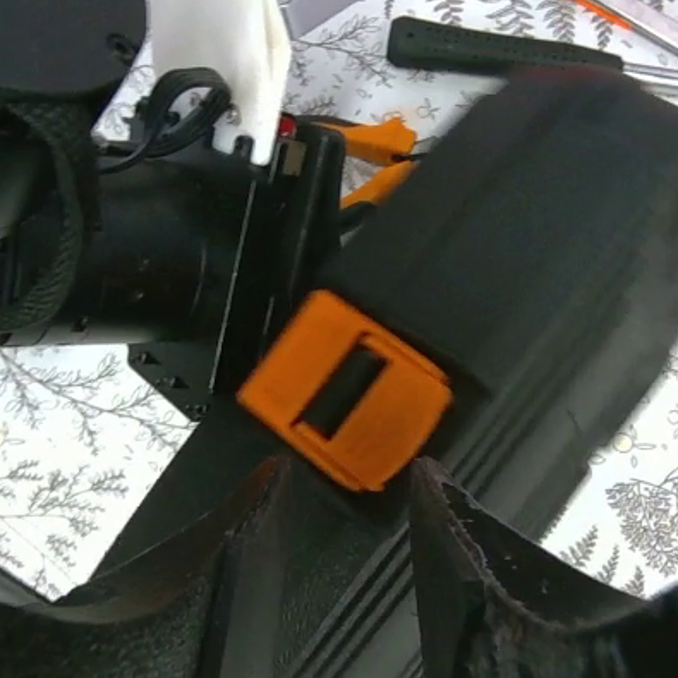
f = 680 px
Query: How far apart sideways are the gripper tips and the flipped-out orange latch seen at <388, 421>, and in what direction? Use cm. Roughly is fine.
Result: Right by 1 centimeter.
